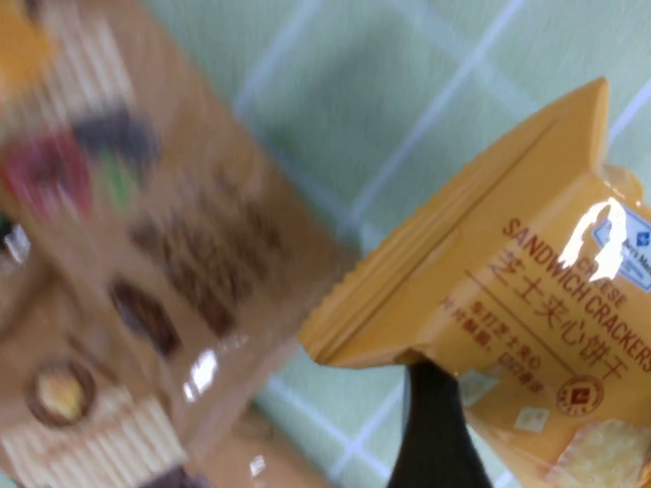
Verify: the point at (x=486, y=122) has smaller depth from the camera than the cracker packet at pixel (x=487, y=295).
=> No
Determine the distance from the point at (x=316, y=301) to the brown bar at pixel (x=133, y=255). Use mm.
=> Approximately 46 millimetres.
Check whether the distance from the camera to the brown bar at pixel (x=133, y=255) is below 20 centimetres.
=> Yes
